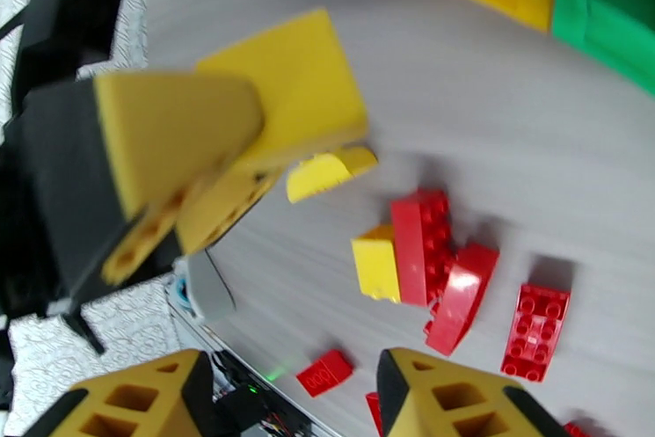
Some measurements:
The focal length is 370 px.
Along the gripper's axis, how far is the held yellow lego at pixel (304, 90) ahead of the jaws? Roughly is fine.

3 centimeters in the pointing direction.

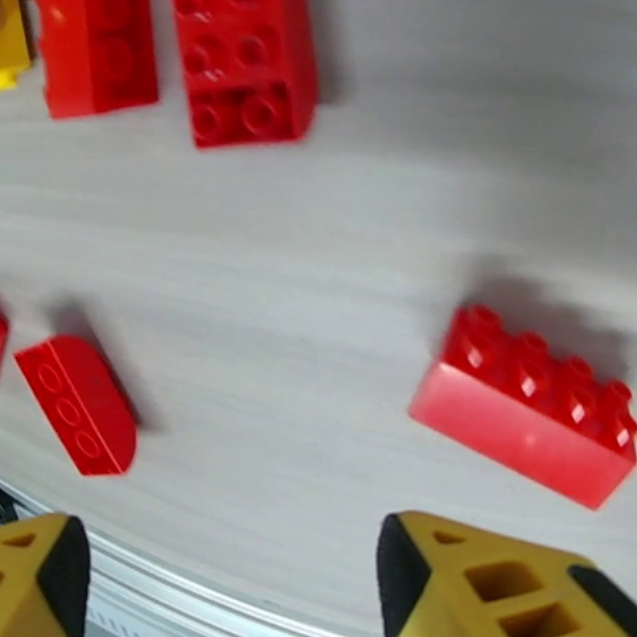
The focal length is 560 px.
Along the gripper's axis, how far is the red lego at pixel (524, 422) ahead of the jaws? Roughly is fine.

3 centimeters in the pointing direction.

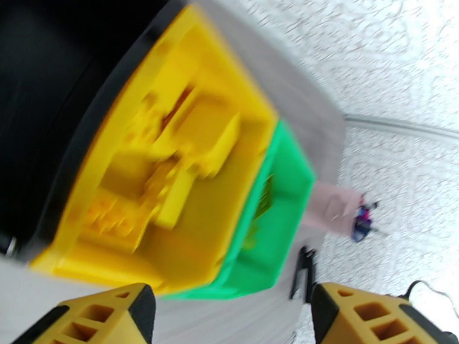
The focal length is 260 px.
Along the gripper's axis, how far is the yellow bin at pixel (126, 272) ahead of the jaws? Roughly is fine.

6 centimeters in the pointing direction.

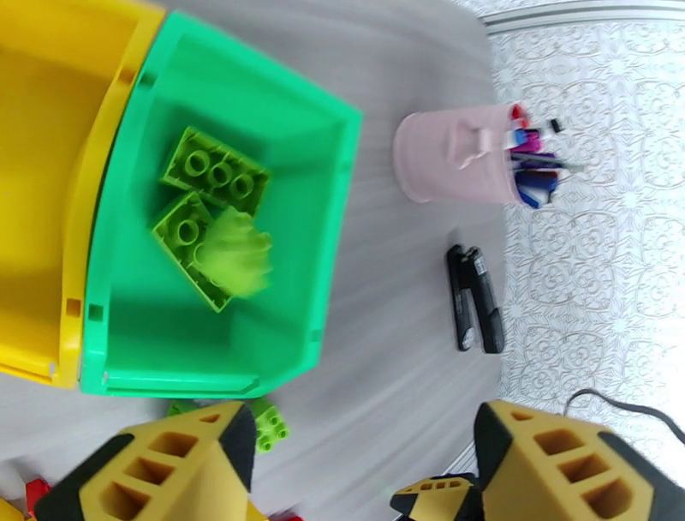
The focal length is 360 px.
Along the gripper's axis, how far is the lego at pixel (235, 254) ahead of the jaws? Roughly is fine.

10 centimeters in the pointing direction.

